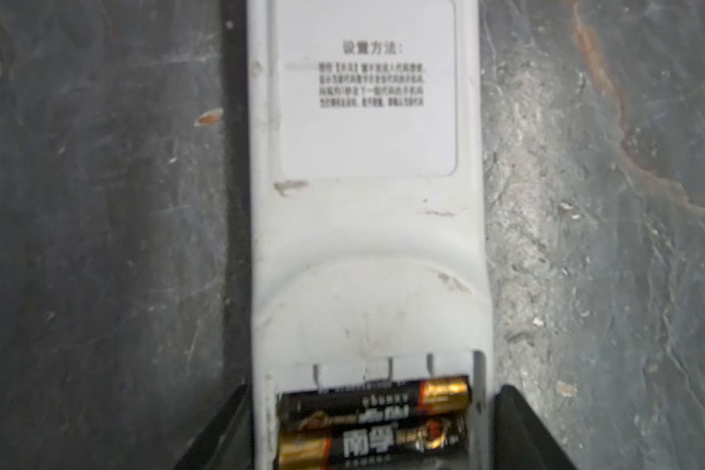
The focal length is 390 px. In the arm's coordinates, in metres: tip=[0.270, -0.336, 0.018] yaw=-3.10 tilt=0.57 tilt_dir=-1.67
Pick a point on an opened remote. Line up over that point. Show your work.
Opened remote: at (366, 97)
Going straight down, the gripper lands at: (372, 413)
Gap right in the picture ≈ -0.002 m
Gap up in the picture ≈ 0.069 m
Picture right, in the arm's axes = (cos(yaw), sin(yaw)) = (cos(-3.10), sin(-3.10)) = (-0.999, -0.042)
Picture up, in the arm's axes = (-sin(yaw), cos(yaw)) = (0.042, -0.999)
Move = gap right × picture right + gap up × picture up = -0.002 × (-0.999, -0.042) + 0.069 × (0.042, -0.999) = (0.005, -0.069) m
Target = tip + move = (0.270, -0.336) + (0.005, -0.069) = (0.275, -0.405) m
Length of the move = √(0.005² + (-0.069)²) = 0.069 m
Lined up to begin with (within 0.02 m)? 0.069 ≥ 0.02, so no
